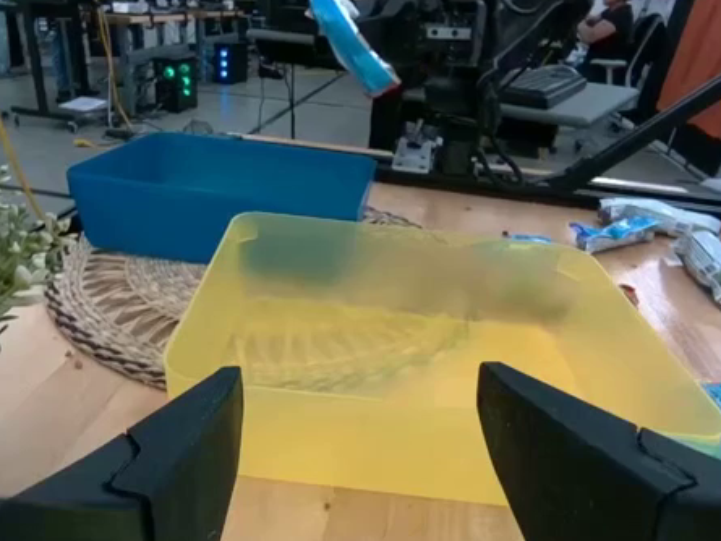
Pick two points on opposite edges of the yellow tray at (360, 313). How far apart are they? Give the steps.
Real size ≈ 25.7 cm
Edges: (176, 334), (705, 395)
Apparent size = √((705 - 176)² + (395 - 334)²) = 533 px
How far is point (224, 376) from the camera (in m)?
0.099
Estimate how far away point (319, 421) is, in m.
0.242
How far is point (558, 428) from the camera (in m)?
0.076
